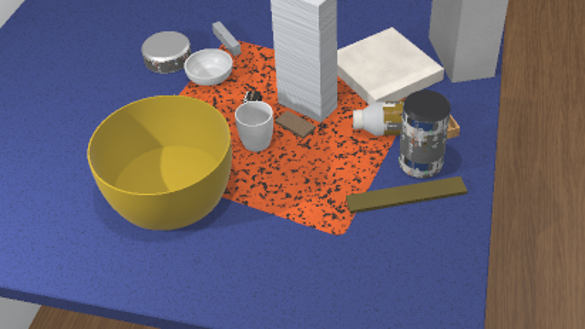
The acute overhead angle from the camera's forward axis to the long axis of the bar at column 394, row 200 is 82°.
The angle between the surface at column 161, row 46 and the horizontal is 0°.
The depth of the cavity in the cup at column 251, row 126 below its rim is 6 cm.
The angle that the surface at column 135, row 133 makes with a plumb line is 11°.
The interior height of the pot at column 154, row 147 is 9 cm.
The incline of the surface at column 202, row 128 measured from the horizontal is 79°.
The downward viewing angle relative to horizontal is 46°.
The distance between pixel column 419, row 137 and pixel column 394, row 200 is 10 cm.
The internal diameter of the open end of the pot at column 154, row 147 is 19 cm.
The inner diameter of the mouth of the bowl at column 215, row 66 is 8 cm.
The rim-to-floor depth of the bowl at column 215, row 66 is 3 cm.
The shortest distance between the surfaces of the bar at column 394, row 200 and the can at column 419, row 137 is 1 cm.
